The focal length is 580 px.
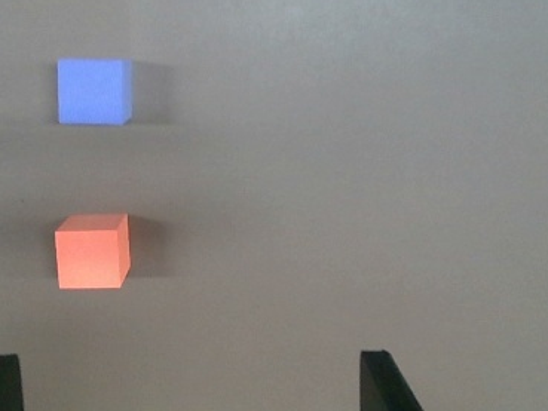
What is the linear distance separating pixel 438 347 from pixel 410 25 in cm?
35.9

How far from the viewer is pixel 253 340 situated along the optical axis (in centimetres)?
66.2

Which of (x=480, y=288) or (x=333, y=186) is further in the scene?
(x=480, y=288)

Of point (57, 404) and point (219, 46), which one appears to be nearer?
point (219, 46)

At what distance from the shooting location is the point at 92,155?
591mm

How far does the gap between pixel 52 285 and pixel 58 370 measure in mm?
103

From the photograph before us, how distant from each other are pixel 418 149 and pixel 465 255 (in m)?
0.13

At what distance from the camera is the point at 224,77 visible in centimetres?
57.9

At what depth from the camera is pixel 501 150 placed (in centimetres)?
62.2

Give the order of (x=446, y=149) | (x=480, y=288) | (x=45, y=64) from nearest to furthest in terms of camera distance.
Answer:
(x=45, y=64)
(x=446, y=149)
(x=480, y=288)

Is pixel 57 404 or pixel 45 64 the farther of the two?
pixel 57 404

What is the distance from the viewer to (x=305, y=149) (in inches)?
23.86

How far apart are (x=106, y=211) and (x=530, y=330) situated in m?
0.49

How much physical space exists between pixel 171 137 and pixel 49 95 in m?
0.13

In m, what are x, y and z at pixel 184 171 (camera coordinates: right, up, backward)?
(-0.095, 0.037, -0.603)

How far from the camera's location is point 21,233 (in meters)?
0.61

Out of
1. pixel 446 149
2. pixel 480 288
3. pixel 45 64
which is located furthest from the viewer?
pixel 480 288

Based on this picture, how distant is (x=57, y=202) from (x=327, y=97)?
1.009ft

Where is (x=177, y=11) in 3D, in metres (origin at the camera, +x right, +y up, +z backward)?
(-0.097, 0.195, -0.557)

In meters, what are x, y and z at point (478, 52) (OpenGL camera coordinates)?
(0.209, 0.157, -0.592)

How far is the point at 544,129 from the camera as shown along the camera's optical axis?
0.62 metres

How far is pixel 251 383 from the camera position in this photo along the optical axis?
0.68 metres

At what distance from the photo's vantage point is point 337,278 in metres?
0.65
